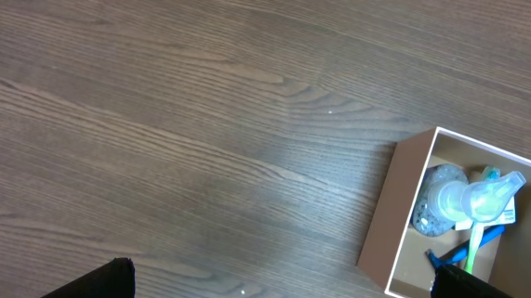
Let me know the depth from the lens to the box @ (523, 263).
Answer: About 374 millimetres.
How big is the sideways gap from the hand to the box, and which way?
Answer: 296 millimetres right.
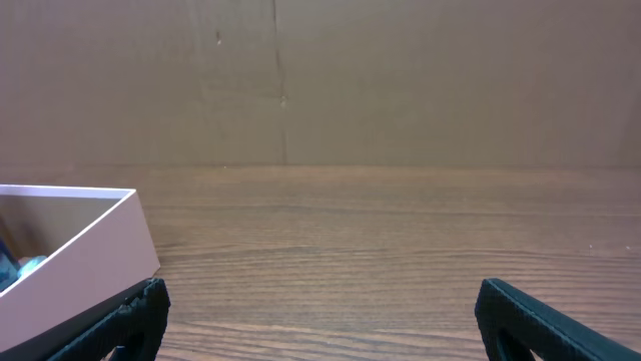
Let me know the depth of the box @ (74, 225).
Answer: About 373 millimetres.
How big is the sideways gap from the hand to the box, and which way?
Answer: 283 millimetres left.
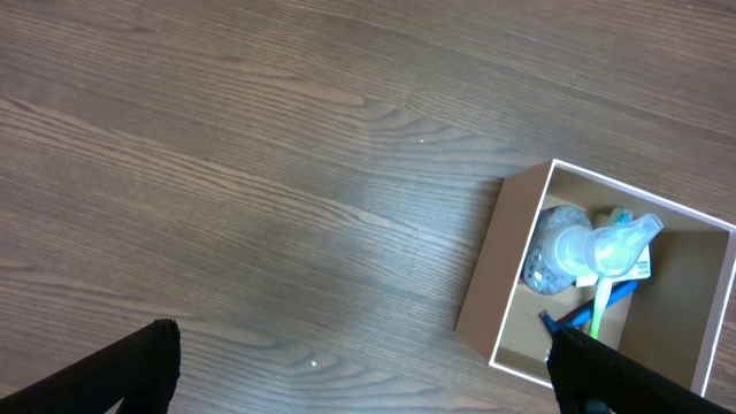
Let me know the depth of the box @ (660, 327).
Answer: About 374 millimetres.
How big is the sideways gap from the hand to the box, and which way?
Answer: 295 millimetres right.
